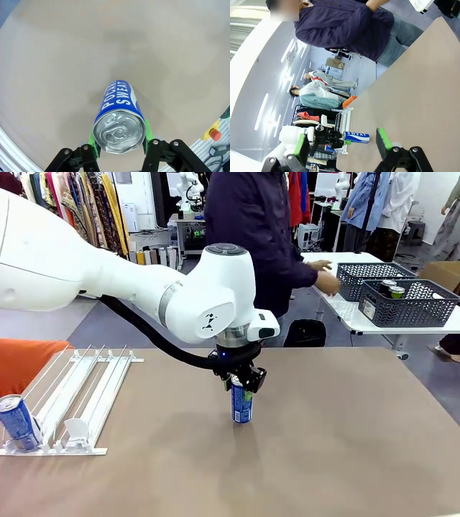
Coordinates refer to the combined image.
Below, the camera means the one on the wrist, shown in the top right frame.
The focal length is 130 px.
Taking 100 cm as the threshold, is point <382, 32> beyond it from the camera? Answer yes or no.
no
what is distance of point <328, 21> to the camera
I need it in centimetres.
approximately 61.1 cm
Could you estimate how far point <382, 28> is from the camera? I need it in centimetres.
approximately 67.3 cm
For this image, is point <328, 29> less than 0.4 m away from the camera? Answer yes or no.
no
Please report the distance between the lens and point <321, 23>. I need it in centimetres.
approximately 61.9 cm
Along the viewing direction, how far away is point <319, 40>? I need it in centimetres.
approximately 65.2 cm
